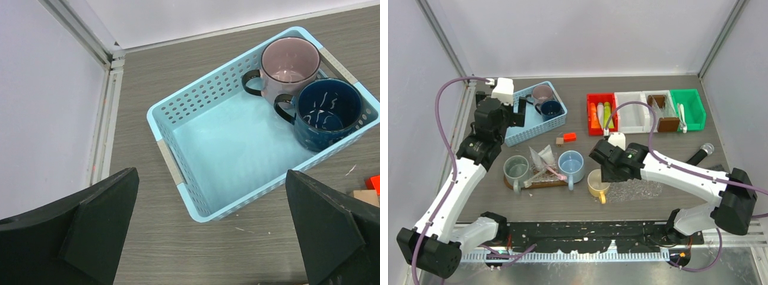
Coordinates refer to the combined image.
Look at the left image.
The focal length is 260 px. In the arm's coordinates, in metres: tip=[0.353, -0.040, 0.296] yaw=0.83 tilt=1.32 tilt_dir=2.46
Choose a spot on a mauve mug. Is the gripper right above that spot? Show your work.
Mauve mug: pixel (289, 59)
Spot straight below the gripper: (251, 231)
Gap right in the picture ~ 0.085 m
Gap up in the picture ~ 0.264 m
Picture right, in the arm's axes = (cos(yaw), sin(yaw)) = (cos(0.83), sin(0.83)) = (0.675, 0.738)
Picture up, in the arm's axes = (-sin(yaw), cos(yaw)) = (-0.738, 0.675)
Move = gap right * picture right + gap up * picture up = 0.085 * (0.675, 0.738) + 0.264 * (-0.738, 0.675) = (-0.137, 0.241) m
New position = tip + move = (0.353, -0.040) + (-0.137, 0.241) = (0.216, 0.201) m
Distance to move = sqrt((-0.137)**2 + 0.241**2) = 0.277 m
Lined up (within 0.02 m)? 0.277 >= 0.02, so no
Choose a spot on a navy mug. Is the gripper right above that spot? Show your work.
Navy mug: pixel (325, 110)
Spot straight below the gripper: (251, 231)
Gap right in the picture ~ 0.136 m
Gap up in the picture ~ 0.182 m
Picture right, in the arm's axes = (cos(yaw), sin(yaw)) = (cos(0.83), sin(0.83)) = (0.675, 0.738)
Picture up, in the arm's axes = (-sin(yaw), cos(yaw)) = (-0.738, 0.675)
Move = gap right * picture right + gap up * picture up = 0.136 * (0.675, 0.738) + 0.182 * (-0.738, 0.675) = (-0.043, 0.223) m
New position = tip + move = (0.353, -0.040) + (-0.043, 0.223) = (0.310, 0.183) m
Distance to move = sqrt((-0.043)**2 + 0.223**2) = 0.227 m
Lined up (within 0.02 m)? 0.227 >= 0.02, so no
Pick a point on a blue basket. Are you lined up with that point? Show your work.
Blue basket: pixel (201, 95)
Spot straight below the gripper: (251, 231)
Gap right in the picture ~ -0.068 m
Gap up in the picture ~ 0.221 m
Picture right, in the arm's axes = (cos(yaw), sin(yaw)) = (cos(0.83), sin(0.83)) = (0.675, 0.738)
Picture up, in the arm's axes = (-sin(yaw), cos(yaw)) = (-0.738, 0.675)
Move = gap right * picture right + gap up * picture up = -0.068 * (0.675, 0.738) + 0.221 * (-0.738, 0.675) = (-0.209, 0.099) m
New position = tip + move = (0.353, -0.040) + (-0.209, 0.099) = (0.144, 0.059) m
Distance to move = sqrt((-0.209)**2 + 0.099**2) = 0.231 m
Lined up (within 0.02 m)? 0.231 >= 0.02, so no
